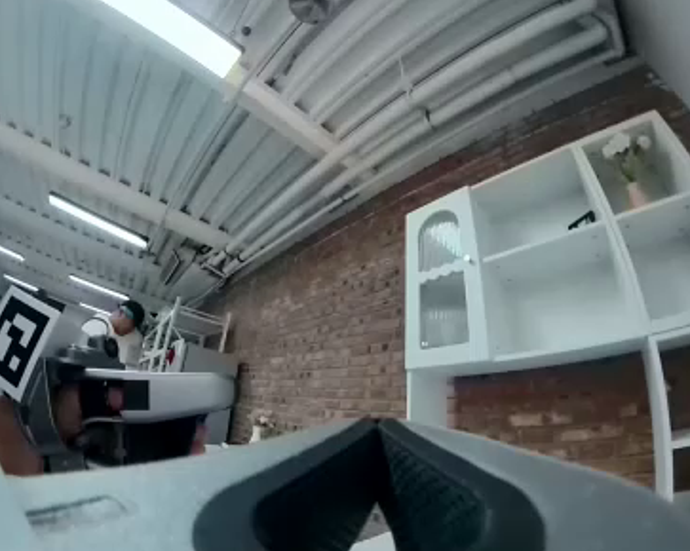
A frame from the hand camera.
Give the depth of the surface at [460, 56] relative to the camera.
4.4 feet
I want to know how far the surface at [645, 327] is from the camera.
1.5 feet
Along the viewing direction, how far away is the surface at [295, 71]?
5.4 feet
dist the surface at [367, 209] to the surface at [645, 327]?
6.0 feet
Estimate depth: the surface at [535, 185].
3.0 feet
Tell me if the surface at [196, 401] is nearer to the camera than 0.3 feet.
no
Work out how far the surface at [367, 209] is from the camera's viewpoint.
6.9 feet
